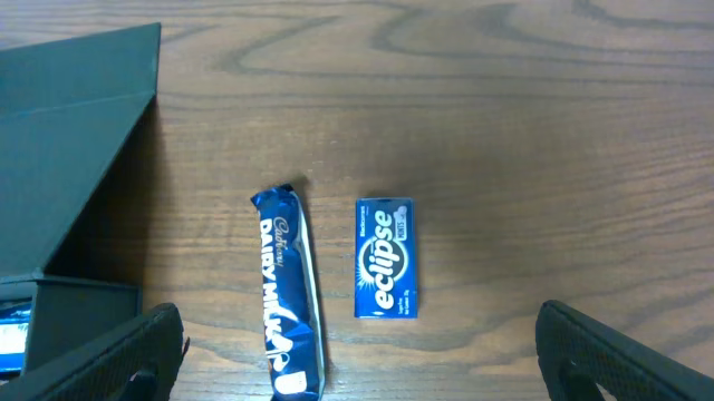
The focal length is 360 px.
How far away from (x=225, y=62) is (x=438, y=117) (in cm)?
19.1

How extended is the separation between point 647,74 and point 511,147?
0.123 m

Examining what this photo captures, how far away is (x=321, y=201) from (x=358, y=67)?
0.119 meters

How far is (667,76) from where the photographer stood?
0.893ft

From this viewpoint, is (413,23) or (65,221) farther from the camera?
(413,23)

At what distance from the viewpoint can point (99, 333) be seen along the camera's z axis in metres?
0.219

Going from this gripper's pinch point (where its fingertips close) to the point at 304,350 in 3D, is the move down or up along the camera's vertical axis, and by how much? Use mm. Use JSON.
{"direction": "down", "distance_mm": 59}

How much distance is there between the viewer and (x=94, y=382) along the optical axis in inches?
2.67

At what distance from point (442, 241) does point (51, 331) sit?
0.233m

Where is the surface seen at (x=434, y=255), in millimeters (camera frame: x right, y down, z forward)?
(56, 40, 251)

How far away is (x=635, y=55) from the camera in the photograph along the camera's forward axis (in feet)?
0.919

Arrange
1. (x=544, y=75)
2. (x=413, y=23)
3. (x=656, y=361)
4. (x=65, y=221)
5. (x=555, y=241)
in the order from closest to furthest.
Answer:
(x=656, y=361) → (x=65, y=221) → (x=555, y=241) → (x=544, y=75) → (x=413, y=23)

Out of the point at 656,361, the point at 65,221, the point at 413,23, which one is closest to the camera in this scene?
the point at 656,361

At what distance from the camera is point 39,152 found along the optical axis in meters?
0.274

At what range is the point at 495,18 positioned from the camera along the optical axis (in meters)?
0.303

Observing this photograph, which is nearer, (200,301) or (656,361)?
(656,361)

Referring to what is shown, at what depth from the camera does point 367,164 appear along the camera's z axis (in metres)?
0.276

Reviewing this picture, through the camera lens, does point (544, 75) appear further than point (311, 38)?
No

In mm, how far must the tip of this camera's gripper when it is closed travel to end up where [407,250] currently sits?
141

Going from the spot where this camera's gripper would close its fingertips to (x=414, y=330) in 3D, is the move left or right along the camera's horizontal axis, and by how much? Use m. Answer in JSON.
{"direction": "right", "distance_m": 0.040}

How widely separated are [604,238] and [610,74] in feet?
0.434

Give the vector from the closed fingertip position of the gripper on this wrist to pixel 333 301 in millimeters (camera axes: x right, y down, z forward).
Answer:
(-14, 36, 154)

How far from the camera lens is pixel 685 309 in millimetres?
226

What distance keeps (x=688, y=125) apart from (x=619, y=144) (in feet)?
0.168

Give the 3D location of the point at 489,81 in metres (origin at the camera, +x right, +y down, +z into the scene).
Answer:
(0.107, -0.093, 0.286)

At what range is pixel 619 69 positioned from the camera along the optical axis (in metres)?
0.278

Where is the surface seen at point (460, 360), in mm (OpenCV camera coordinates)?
(68, 104, 230)
